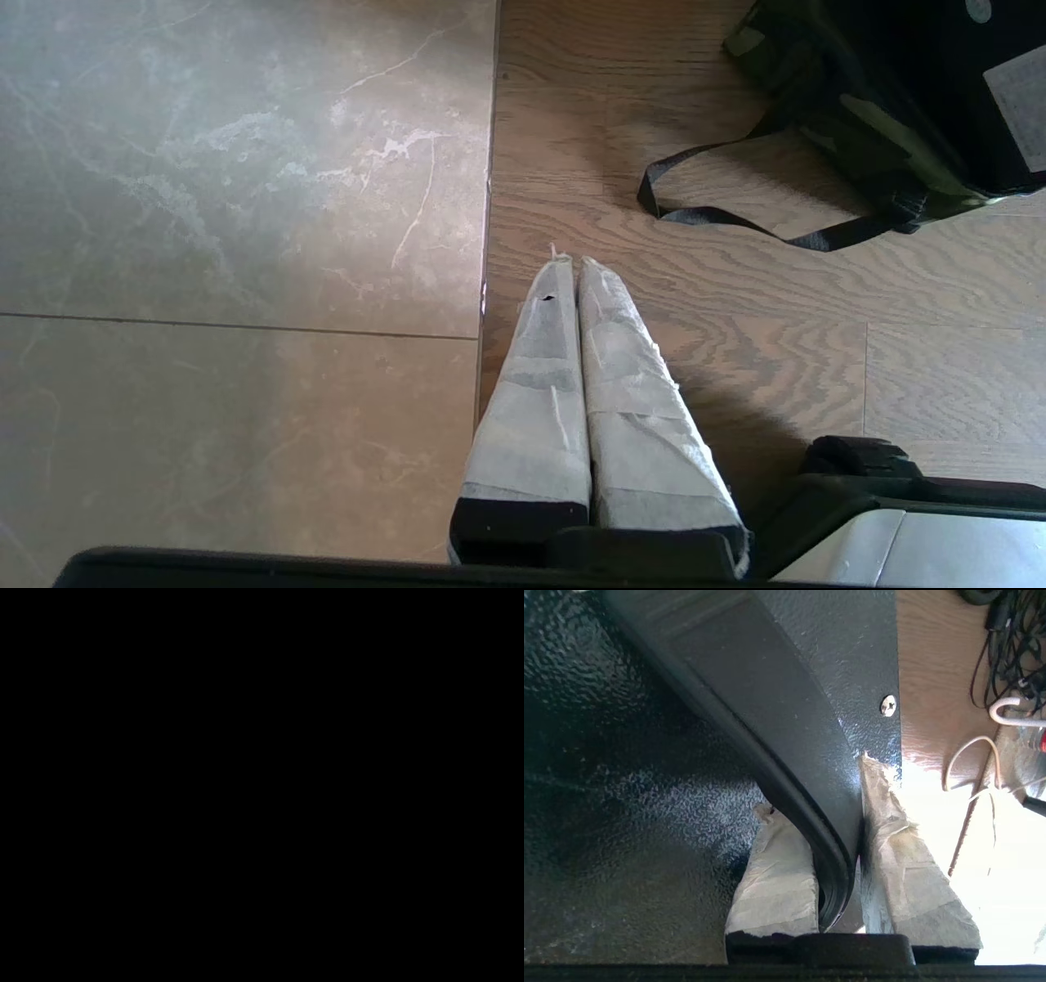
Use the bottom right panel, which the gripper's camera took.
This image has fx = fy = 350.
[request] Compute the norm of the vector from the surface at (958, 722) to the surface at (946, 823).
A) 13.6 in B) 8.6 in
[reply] B
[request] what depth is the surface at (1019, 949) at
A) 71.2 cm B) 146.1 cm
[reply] B
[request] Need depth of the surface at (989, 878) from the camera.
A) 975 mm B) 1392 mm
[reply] A
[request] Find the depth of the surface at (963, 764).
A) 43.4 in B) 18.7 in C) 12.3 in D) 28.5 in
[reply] D
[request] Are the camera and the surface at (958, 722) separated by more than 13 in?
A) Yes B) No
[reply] A
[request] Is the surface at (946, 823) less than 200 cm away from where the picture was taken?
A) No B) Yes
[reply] B
